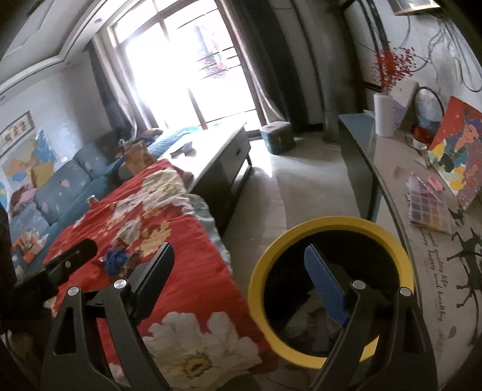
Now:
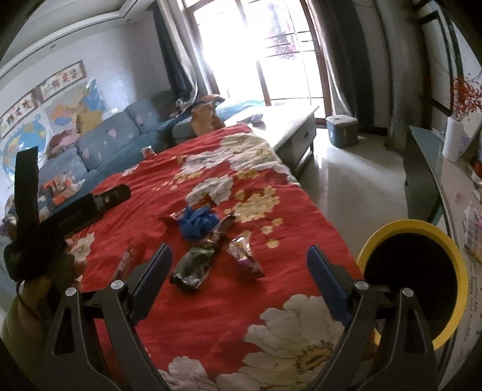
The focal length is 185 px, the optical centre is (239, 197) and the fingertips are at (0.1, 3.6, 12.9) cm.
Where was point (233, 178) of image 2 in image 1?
[141, 219]
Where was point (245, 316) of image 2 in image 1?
[141, 330]
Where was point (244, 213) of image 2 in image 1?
[146, 248]
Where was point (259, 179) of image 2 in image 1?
[159, 216]
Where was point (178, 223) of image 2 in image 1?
[103, 265]
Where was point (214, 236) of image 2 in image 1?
[125, 271]
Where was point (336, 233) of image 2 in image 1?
[215, 253]
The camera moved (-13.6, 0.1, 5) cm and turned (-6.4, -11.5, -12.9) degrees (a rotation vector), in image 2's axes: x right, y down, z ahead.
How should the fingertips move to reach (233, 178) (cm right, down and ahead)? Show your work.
Match in image 1: (141, 219)
Lens distortion: too large to triangulate
Depth ≈ 37.6 cm
Right of the camera = (x − centre x) × depth ÷ focal length = (233 − 239) × 37.6 ÷ 185 = -1.2 cm
Down from the camera = (y − centre y) × depth ÷ focal length = (178 − 197) × 37.6 ÷ 185 = -3.9 cm
Offset = (right, down, depth) − fingertips = (-1.2, -3.9, 37.6) − (0.1, 3.6, 12.9) = (-1.3, -7.5, 24.7) cm
Between the fingers? no
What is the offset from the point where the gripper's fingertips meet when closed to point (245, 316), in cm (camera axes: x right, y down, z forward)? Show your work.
Match in image 1: (141, 330)
Lens distortion: too large to triangulate
Depth ≈ 17.0 cm
Right of the camera ≈ 0.7 cm
Down from the camera ≈ 12.9 cm
Offset = (right, down, depth) − fingertips = (0.7, 12.9, 17.0) − (0.1, 3.6, 12.9) = (0.6, 9.3, 4.1) cm
Between the fingers? no
